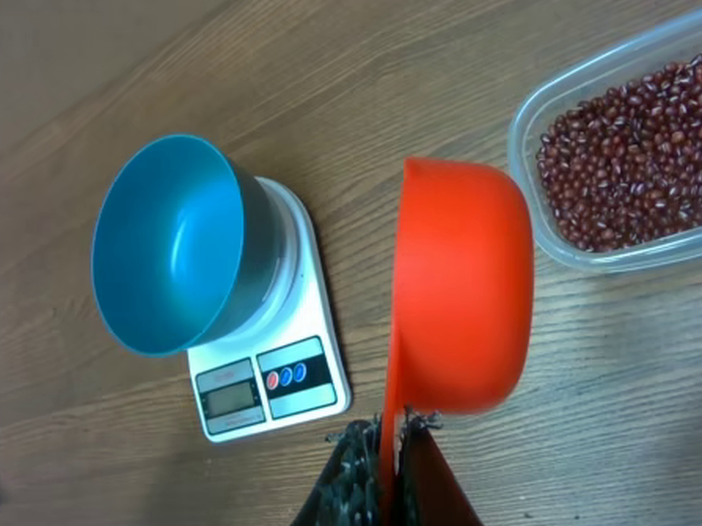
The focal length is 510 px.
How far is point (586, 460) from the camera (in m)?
0.32
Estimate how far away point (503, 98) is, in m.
0.38
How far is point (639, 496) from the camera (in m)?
0.31
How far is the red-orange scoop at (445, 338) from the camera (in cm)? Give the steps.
Physical size: about 2.6 cm
Edge pixels: (392, 334), (527, 345)
Apparent size = sqrt((527 - 392)^2 + (345 - 334)^2) = 135 px
Distance = focal length * physical size / apparent size = 510 * 2.6 / 135 = 9.8 cm
